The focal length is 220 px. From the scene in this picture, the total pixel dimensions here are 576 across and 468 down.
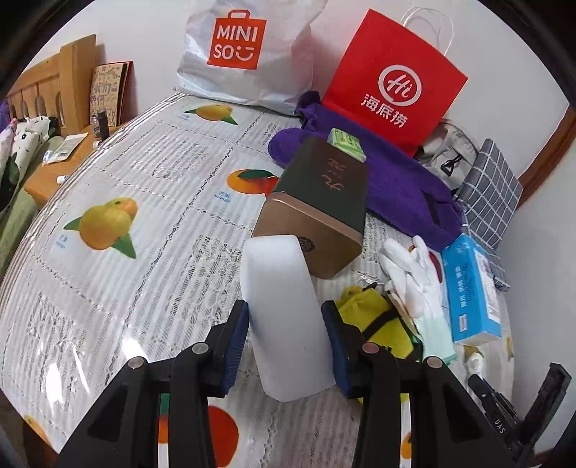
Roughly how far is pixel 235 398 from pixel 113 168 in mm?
259

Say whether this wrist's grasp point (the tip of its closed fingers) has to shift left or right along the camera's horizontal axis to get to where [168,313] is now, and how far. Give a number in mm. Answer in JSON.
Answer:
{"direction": "left", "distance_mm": 84}

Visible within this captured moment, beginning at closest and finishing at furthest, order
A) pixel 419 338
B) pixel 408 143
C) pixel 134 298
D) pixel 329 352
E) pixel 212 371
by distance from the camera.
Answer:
1. pixel 212 371
2. pixel 329 352
3. pixel 134 298
4. pixel 419 338
5. pixel 408 143

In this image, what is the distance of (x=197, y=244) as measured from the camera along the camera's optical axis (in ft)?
0.580

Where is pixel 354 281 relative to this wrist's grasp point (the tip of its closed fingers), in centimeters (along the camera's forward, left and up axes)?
(8.3, -7.1, 0.4)

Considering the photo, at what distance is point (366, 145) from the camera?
1.238 feet

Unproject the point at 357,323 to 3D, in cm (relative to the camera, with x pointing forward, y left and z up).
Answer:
(15.9, -5.7, -5.7)

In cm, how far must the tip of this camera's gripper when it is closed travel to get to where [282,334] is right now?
3.7

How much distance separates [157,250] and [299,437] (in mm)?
185

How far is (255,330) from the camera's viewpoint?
10.1 centimetres

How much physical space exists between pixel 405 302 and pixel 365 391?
0.150m

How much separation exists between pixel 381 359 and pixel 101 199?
0.827 ft

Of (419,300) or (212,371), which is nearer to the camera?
(212,371)

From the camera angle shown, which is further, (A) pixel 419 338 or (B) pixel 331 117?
(B) pixel 331 117

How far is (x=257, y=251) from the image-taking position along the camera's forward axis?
0.109m

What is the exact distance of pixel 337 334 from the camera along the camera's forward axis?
0.084 m

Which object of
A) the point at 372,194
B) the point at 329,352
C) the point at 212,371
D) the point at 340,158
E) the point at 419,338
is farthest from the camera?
the point at 372,194

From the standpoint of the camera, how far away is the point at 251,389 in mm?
133

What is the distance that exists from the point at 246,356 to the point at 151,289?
0.086 metres

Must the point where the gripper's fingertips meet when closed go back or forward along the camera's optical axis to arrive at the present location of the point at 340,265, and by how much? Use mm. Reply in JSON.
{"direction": "forward", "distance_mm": 49}

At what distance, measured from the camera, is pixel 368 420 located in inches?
1.68

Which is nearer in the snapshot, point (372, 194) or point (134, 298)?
point (134, 298)

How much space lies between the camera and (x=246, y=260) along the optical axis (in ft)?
0.362

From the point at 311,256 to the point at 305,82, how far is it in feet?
1.094

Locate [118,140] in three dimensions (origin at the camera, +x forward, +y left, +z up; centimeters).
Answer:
(20.5, 21.9, 14.6)

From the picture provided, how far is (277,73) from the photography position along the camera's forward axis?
260mm

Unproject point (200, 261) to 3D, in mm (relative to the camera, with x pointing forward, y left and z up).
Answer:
(171, 68, -9)
